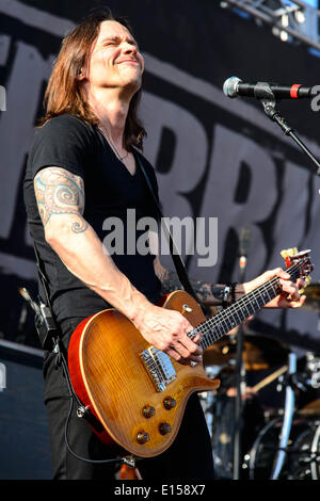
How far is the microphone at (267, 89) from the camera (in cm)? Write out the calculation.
Opposite edges: (222, 87), (311, 89)
Actual size across the view ≈ 36.5 cm
Size in the image = sqrt((311 - 222)^2 + (89 - 87)^2) = 89 px
Focal length ≈ 1300 px
Depth = focal length * actual size / size in the image = 1300 * 36.5 / 89 = 533.1 cm
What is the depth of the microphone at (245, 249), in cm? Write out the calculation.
Opposite edges: (245, 227), (242, 271)
Actual size across the view ≈ 33.5 cm
Size in the image = sqrt((245 - 242)^2 + (271 - 227)^2) = 44 px
Depth = focal length * actual size / size in the image = 1300 * 33.5 / 44 = 989.8 cm
